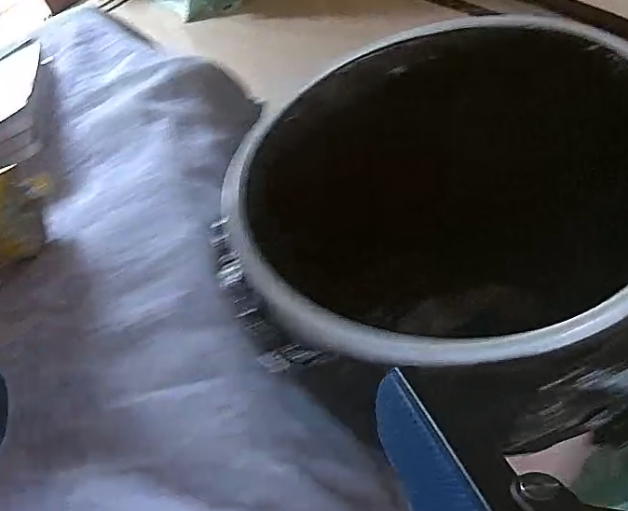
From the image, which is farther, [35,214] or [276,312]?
[35,214]

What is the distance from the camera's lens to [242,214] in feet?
0.755

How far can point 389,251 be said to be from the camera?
314mm

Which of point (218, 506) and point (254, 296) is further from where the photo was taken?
point (254, 296)

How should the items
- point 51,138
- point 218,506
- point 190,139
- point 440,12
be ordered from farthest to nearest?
point 440,12
point 51,138
point 190,139
point 218,506

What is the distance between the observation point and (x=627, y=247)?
0.245m

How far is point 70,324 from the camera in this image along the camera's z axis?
0.242 meters

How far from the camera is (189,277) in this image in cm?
23.8

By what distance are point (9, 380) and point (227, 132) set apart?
19.3 centimetres

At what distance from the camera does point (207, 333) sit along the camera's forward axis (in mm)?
218

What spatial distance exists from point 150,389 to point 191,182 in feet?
0.391

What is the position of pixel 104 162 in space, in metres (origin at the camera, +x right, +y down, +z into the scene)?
(-0.126, -0.056, 0.330)

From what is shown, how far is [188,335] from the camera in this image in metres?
0.218

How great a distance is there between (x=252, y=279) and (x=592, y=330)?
115 mm

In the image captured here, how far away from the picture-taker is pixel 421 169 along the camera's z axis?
0.307 m

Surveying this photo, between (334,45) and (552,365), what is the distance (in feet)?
4.386

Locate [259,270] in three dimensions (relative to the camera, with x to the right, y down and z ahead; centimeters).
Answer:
(-1.9, 0.5, 20.4)

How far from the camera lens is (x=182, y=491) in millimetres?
178

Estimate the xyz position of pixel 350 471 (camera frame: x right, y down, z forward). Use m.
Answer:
(0.015, 0.073, 0.188)

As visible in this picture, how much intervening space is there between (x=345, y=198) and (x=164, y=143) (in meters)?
0.110

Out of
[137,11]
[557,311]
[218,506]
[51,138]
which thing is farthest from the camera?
[137,11]

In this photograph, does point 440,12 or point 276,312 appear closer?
point 276,312

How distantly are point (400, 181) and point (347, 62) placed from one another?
0.069 metres
